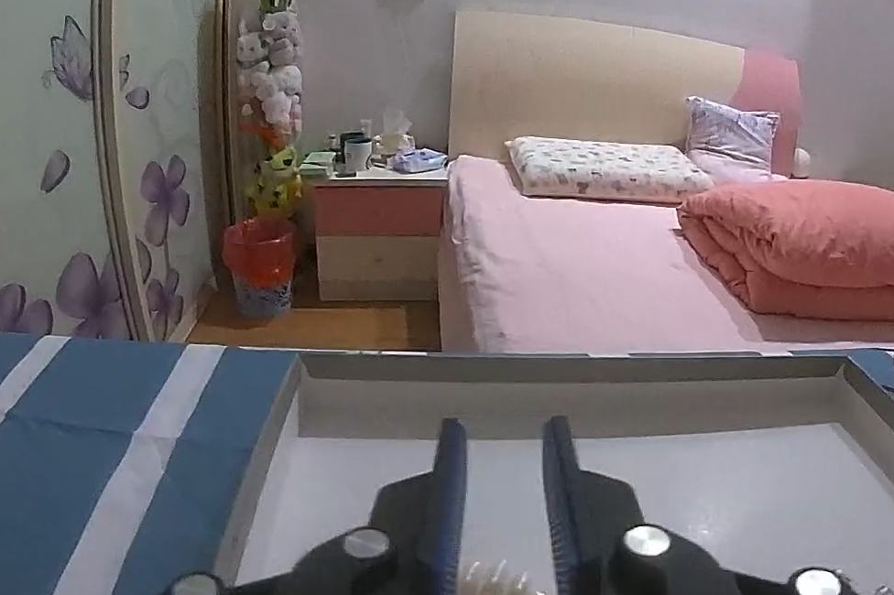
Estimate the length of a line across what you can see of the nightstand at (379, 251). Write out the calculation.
Physical size: about 46.2 cm
Edges: (379, 167), (380, 300)
Size in pixels = sqrt((380 - 379)^2 + (300 - 167)^2) = 133 px
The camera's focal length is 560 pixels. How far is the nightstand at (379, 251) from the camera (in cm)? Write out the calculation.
Depth = focal length * physical size / size in pixels = 560 * 46.2 / 133 = 194.5 cm
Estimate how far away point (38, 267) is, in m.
0.873
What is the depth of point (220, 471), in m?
0.231
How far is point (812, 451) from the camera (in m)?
0.273
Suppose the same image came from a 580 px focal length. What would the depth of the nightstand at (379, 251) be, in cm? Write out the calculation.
Depth = focal length * physical size / size in pixels = 580 * 46.2 / 133 = 201.5 cm
